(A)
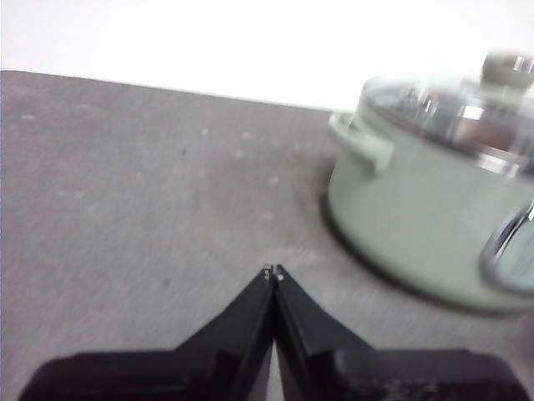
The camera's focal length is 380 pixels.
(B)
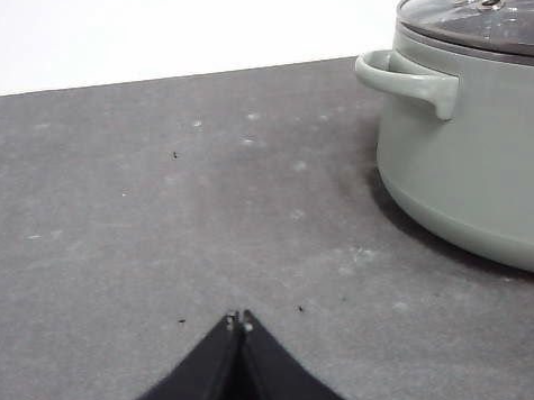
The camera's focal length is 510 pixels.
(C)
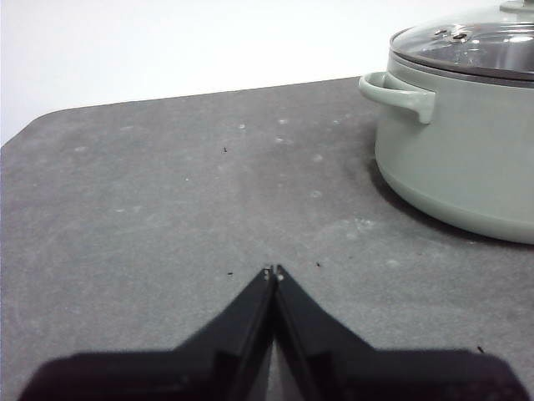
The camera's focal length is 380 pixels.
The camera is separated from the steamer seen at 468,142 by 27.4 centimetres.
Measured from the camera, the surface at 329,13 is 71.1 centimetres away.
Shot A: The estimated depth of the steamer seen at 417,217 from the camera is 30.1 centimetres.
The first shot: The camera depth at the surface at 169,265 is 31.9 centimetres.
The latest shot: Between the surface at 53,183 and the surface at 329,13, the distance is 55.5 centimetres.
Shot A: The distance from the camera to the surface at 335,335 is 8.4 centimetres.
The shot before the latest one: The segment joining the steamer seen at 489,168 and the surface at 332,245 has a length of 11.7 centimetres.
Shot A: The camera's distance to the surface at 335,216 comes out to 38.9 centimetres.
